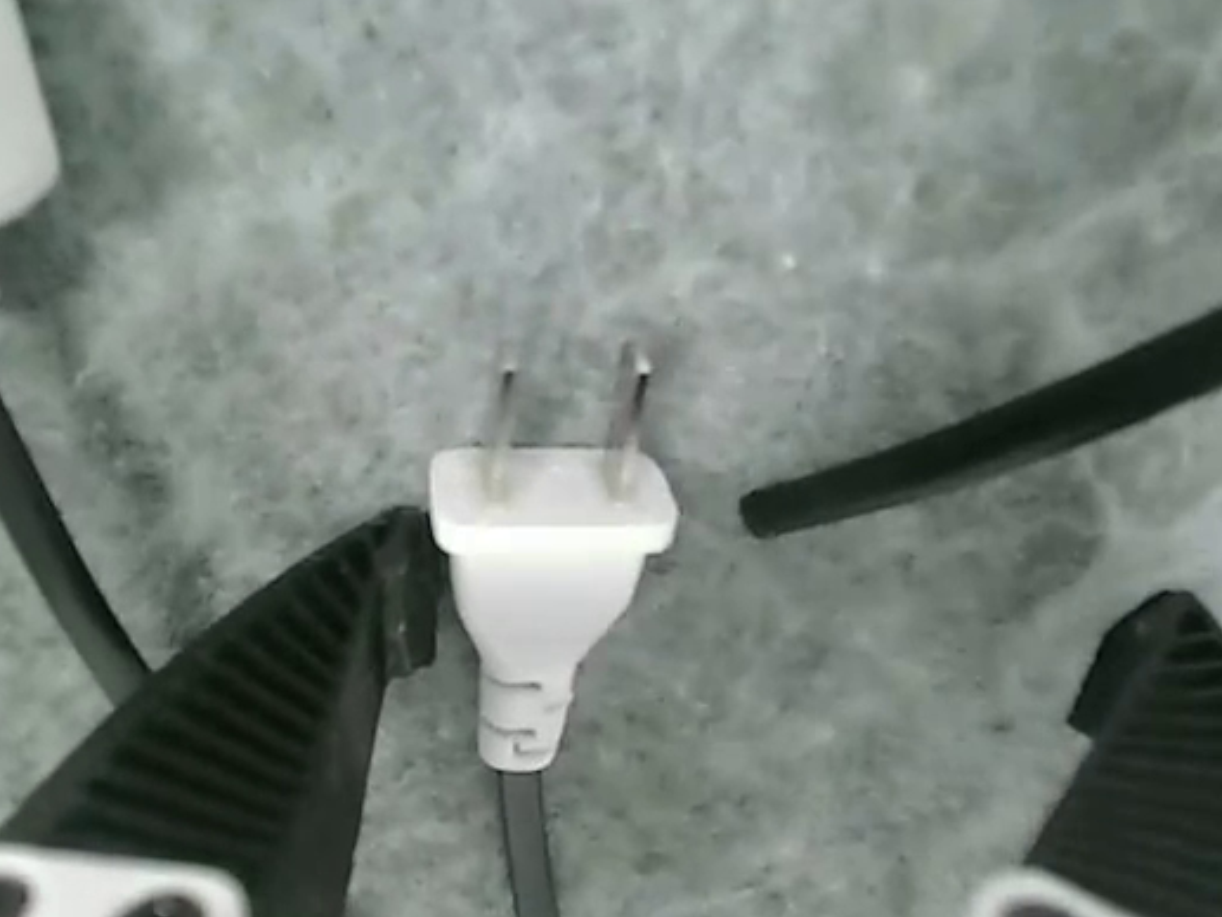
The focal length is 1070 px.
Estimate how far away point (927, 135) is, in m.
0.104
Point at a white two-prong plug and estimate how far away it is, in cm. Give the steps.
Position in the image: (547, 530)
Opposite edges: (453, 582), (673, 538)
Span in pixels = sqrt((673 - 453)^2 + (582 - 538)^2) = 224 px
Physical span: about 2.3 cm
Depth = focal length * physical span / span in pixels = 1070 * 2.3 / 224 = 11.0 cm
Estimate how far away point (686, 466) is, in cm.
11.8
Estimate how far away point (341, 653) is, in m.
0.100
